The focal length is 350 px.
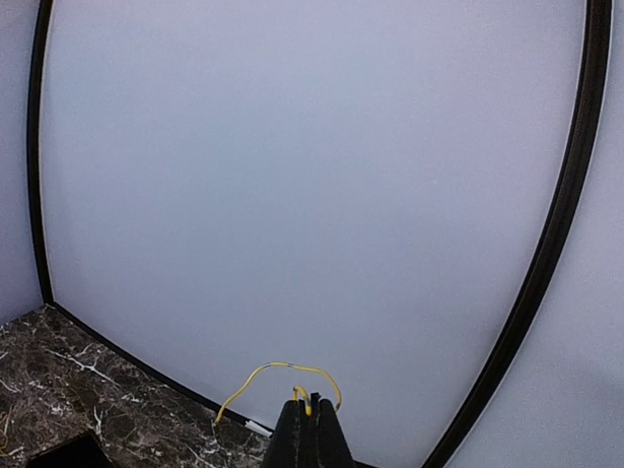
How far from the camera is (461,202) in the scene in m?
0.454

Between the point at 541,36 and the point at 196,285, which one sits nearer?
the point at 541,36

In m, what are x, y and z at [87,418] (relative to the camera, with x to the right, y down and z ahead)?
(-0.481, 0.396, 0.566)

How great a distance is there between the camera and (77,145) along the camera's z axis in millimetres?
694

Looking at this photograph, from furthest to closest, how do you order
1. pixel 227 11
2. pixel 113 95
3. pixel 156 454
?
1. pixel 113 95
2. pixel 156 454
3. pixel 227 11

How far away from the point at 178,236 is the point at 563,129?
26.56 inches

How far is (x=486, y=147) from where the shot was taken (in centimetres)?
42.2

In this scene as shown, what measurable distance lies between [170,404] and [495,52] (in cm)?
90.0

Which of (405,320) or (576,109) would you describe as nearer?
(576,109)

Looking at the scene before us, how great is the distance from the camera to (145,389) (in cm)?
70.2

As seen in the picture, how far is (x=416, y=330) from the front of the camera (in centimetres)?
52.5

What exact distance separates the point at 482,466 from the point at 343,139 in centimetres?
63.0

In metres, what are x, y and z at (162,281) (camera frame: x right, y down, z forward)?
(-0.317, 0.101, 0.689)

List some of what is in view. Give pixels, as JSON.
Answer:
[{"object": "yellow cable", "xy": [281, 364]}]

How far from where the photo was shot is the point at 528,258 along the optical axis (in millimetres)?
438

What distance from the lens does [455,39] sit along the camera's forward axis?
395mm

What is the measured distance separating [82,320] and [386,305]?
34.96 inches

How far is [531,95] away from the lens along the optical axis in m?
0.379
